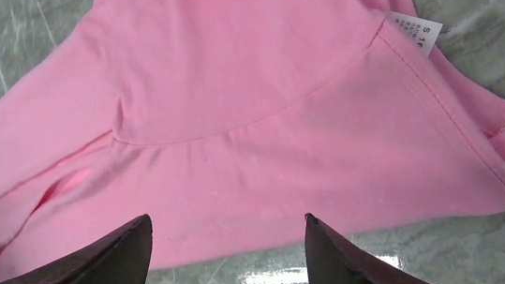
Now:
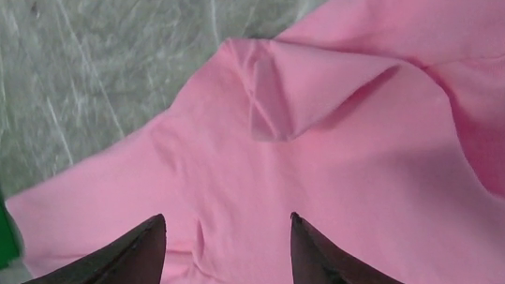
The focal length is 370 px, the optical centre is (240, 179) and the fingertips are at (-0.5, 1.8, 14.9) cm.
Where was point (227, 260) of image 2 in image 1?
[141, 125]
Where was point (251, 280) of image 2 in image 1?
[161, 136]
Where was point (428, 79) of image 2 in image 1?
out of view
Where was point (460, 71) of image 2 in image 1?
out of view
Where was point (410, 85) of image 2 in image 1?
out of view
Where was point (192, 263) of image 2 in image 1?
[111, 138]
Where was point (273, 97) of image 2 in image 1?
out of view
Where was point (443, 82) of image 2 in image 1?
out of view
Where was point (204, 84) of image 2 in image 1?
out of view
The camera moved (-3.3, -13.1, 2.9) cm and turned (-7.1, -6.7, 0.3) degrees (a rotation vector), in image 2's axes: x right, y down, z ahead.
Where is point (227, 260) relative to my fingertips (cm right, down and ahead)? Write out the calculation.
Same point in image 1: (141, 125)
Lens distortion: small
Corrected for the turn = (141, 125) rotated by (7.1, 6.7, -0.3) degrees = (184, 79)
Shift in y = 79 − 260 = -181 px
Pixels from centre = 79 − 179 = -100 px
Depth = (focal length × move down − pixels from centre × move ahead) / shift = (370 × (-13.1) − (-100) × 2.9) / (-181) = (-4847 − (-290)) / (-181) = -4557 / (-181) = 25.2 cm
Right of the camera = (x − centre x) × depth / focal length = (227 − 240) × 25.2 / 370 = -0.9 cm
Down from the camera = (y − centre y) × depth / focal length = (260 − 179) × 25.2 / 370 = 5.5 cm
From the fingertips = (right, down, depth) − fingertips = (-0.9, 5.5, 25.2) − (-0.5, 1.8, 14.9) = (-0.4, 3.7, 10.3) cm
Between the fingers? no
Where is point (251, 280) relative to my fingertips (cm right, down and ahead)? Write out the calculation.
Same point in image 1: (161, 136)
Lens distortion: small
Corrected for the turn = (161, 136) rotated by (7.1, 6.7, -0.3) degrees = (204, 90)
Shift in y = 90 − 280 = -190 px
Pixels from centre = 90 − 179 = -89 px
Depth = (focal length × move down − pixels from centre × move ahead) / shift = (370 × (-13.1) − (-89) × 2.9) / (-190) = (-4847 − (-258.1)) / (-190) = -4588.9 / (-190) = 24.2 cm
Right of the camera = (x − centre x) × depth / focal length = (251 − 240) × 24.2 / 370 = 0.7 cm
Down from the camera = (y − centre y) × depth / focal length = (280 − 179) × 24.2 / 370 = 6.6 cm
From the fingertips = (right, down, depth) − fingertips = (0.7, 6.6, 24.2) − (-0.5, 1.8, 14.9) = (1.2, 4.8, 9.3) cm
Between the fingers? no
